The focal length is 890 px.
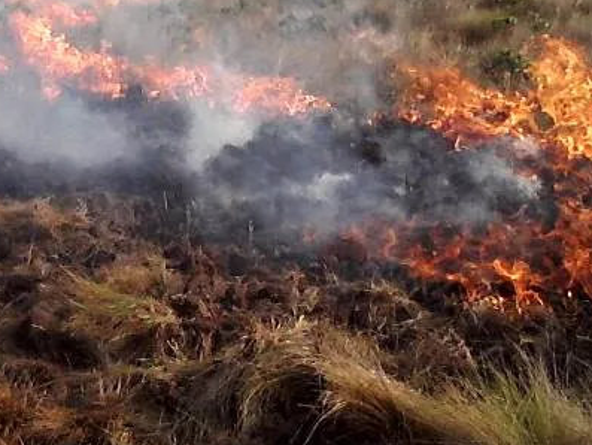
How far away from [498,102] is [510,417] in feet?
12.4

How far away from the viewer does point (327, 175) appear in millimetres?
6508

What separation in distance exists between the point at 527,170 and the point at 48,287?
316 cm

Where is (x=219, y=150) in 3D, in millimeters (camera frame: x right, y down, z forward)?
(-636, -600, 7327)

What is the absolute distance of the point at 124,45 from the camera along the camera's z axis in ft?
35.1

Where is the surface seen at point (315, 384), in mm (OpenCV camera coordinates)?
(77, 698, 3873)

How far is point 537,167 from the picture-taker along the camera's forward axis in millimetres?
6013

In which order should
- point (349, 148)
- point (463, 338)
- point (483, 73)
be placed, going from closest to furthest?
1. point (463, 338)
2. point (349, 148)
3. point (483, 73)

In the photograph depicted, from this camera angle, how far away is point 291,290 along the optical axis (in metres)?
5.21

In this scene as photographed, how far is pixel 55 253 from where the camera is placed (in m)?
5.91

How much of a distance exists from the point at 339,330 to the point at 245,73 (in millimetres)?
4835

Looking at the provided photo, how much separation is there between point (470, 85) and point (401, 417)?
4.44m

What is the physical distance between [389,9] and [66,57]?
155 inches

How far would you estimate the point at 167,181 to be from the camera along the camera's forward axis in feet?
23.2

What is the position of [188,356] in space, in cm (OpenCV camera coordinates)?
(-56, 69, 457)

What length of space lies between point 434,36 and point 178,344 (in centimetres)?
610

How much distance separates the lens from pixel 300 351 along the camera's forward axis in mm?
4045

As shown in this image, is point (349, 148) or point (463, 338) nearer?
point (463, 338)

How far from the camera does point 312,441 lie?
368cm

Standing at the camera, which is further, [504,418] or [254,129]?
[254,129]

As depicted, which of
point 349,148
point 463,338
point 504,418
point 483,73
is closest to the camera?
point 504,418

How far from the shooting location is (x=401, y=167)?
6.42m

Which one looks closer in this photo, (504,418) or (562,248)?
(504,418)
